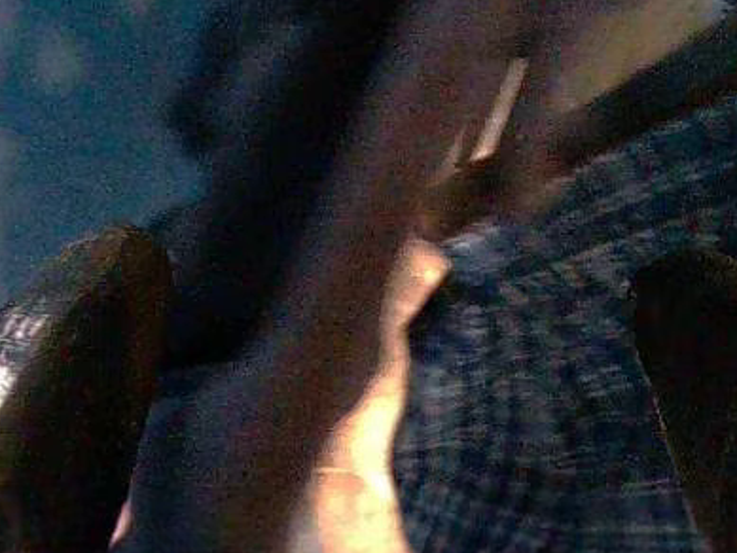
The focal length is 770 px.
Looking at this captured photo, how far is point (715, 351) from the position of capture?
0.09 m

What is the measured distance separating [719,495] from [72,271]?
2.85 inches

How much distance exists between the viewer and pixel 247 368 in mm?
100

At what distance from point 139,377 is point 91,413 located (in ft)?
0.04

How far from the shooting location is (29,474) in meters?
0.06

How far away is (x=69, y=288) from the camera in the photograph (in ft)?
0.24

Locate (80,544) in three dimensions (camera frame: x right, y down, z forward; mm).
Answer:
(-27, 25, 72)

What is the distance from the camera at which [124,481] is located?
83 mm

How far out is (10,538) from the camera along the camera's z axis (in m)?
0.06

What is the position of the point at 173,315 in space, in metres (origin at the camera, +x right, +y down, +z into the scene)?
(-0.026, 0.005, 0.102)

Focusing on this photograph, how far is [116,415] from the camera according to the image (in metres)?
0.08

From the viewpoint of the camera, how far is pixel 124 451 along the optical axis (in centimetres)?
8.3

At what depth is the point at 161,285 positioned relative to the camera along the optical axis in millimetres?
95

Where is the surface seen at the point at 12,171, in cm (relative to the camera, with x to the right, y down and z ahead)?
(-11.5, -3.4, 24.3)
